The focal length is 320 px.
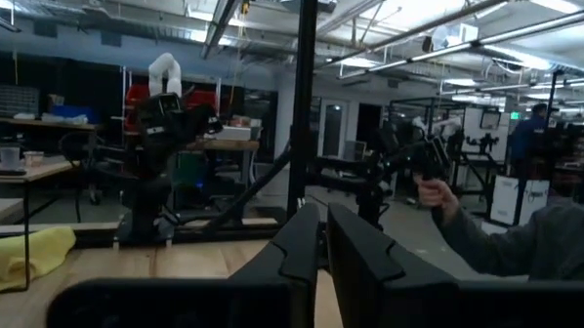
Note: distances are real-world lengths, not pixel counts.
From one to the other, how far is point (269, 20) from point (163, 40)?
60.90 inches

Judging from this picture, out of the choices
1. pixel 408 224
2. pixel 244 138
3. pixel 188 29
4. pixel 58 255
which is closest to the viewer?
pixel 58 255

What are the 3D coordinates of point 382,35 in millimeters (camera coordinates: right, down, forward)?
(1246, -1768, 4317)

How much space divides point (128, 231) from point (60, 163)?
173.2cm

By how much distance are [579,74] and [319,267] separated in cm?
561.8

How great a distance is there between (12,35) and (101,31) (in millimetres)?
943

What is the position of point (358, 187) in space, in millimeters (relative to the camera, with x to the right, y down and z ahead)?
(191, 68, 897)

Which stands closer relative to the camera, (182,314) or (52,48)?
(182,314)

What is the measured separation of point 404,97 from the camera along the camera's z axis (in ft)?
16.118

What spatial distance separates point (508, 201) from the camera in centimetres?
406.7

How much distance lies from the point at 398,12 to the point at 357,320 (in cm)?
435.9

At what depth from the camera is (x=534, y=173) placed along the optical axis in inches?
157.65

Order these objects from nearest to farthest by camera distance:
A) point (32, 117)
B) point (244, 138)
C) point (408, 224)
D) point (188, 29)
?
point (244, 138), point (32, 117), point (408, 224), point (188, 29)

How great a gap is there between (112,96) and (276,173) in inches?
134.67

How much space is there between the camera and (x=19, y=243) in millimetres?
545

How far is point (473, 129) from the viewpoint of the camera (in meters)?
4.411

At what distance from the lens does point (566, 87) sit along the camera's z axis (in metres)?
4.471

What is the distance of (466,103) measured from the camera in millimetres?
4670

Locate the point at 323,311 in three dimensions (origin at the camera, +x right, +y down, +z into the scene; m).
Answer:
(0.052, 0.241, 0.512)

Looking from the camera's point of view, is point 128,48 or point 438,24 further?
point 128,48

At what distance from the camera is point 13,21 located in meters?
3.960

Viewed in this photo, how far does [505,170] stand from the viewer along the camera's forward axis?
4.278 m

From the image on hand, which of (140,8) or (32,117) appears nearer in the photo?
(32,117)
